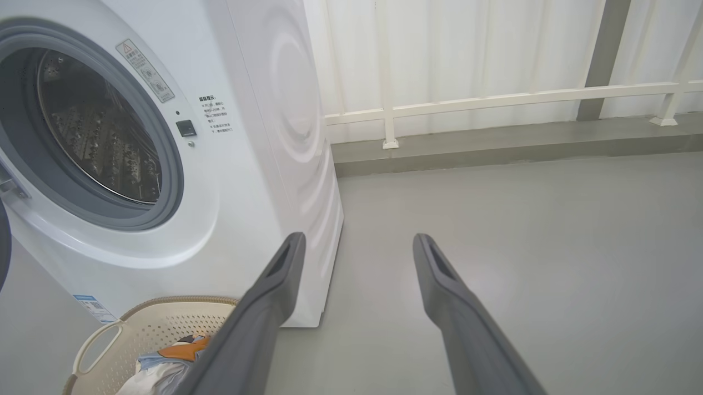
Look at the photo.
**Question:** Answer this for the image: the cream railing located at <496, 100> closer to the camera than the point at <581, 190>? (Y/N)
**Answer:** N

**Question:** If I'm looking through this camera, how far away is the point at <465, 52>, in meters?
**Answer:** 1.114 meters

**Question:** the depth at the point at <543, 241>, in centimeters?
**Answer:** 72.7 centimeters

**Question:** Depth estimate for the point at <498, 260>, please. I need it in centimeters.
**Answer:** 69.1 centimeters

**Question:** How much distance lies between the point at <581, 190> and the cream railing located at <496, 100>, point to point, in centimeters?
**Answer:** 48.6 centimeters

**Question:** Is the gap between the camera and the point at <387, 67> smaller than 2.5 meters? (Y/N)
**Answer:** Y

